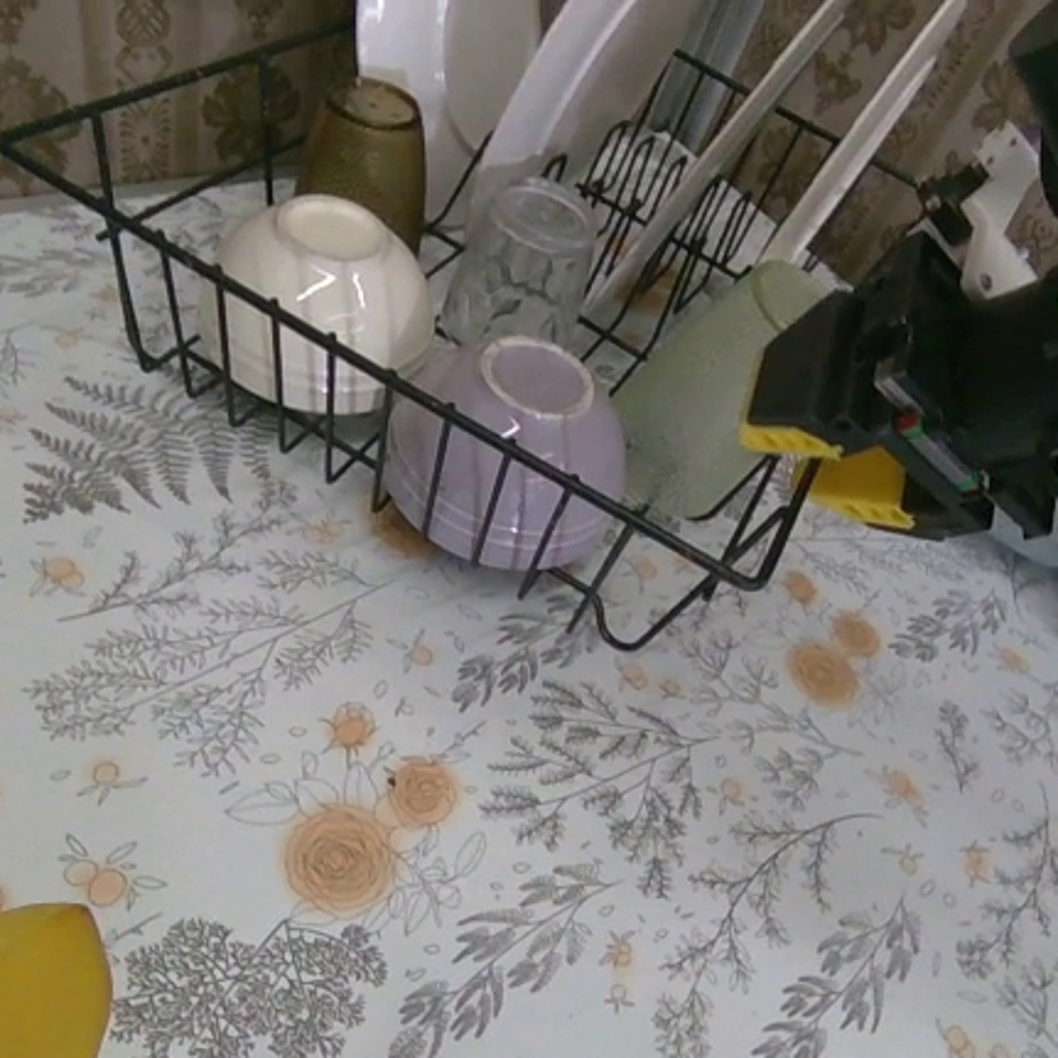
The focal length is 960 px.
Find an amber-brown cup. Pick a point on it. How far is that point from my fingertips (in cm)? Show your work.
Where the fingertips would meet: pixel (579, 940), depth ≈ 9.4 cm
Amber-brown cup: pixel (369, 155), depth ≈ 47.7 cm
Ahead = object depth − fingertip depth = 47.7 − 9.4 = 38.3 cm
Right of the fingertips ≈ -9.8 cm
Down from the fingertips ≈ -25.3 cm
Straight-line distance = √(ahead² + right² + down²) = √(38.3² + (-9.8)² + (-25.3)²) = 46.9 cm
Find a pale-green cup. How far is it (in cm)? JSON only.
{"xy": [713, 406], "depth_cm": 47.1}
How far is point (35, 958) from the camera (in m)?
0.084
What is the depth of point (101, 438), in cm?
43.1
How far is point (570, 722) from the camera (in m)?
0.419
